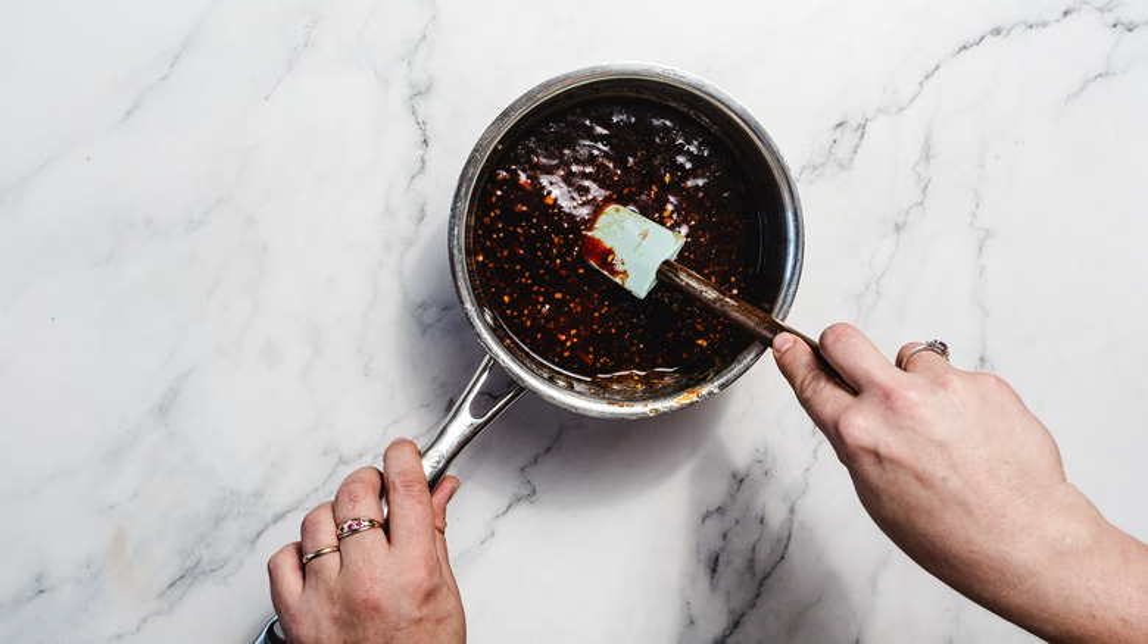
<question>How wide should I open the fingers to get around the dark brown sauce in cm? Number only.</question>
<answer>15.6</answer>
<question>how far away is the wooden spatula handle near (736, 309) from the camera in this shot
Give it in cm. Number only.</question>
<answer>51.9</answer>
<question>Width across the pan rim, please. Give it in cm. Number only.</question>
<answer>18.2</answer>
<question>depth of the dark brown sauce
Give it in cm. Number only.</question>
<answer>55.5</answer>
